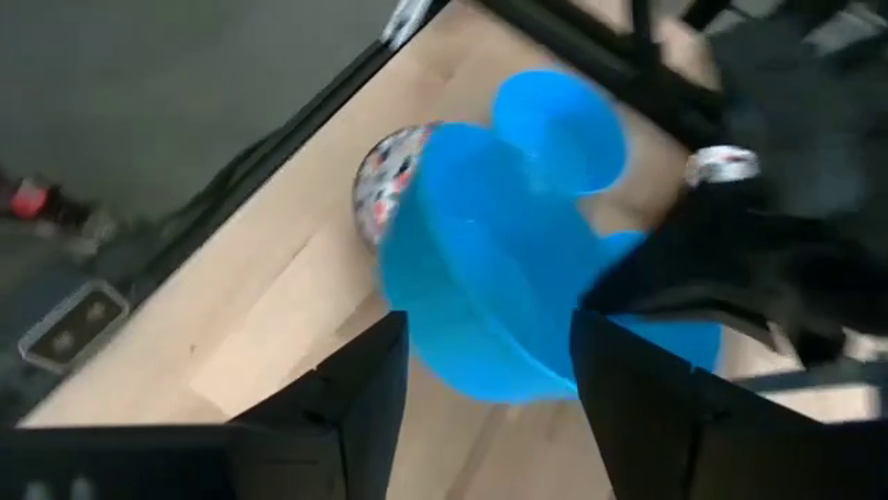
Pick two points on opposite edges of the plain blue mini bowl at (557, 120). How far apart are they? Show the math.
Actual span: about 12.2 cm
Edges: (520, 73), (606, 188)
Span in the image = sqrt((606 - 520)^2 + (188 - 73)^2) = 144 px
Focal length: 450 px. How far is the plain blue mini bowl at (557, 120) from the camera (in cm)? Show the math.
Depth = focal length * actual span / span in the image = 450 * 12.2 / 144 = 38.1 cm
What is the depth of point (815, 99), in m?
0.116
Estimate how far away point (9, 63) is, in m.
0.309
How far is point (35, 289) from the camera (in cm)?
21.2
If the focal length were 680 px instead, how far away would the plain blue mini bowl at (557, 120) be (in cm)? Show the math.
Depth = focal length * actual span / span in the image = 680 * 12.2 / 144 = 57.6 cm
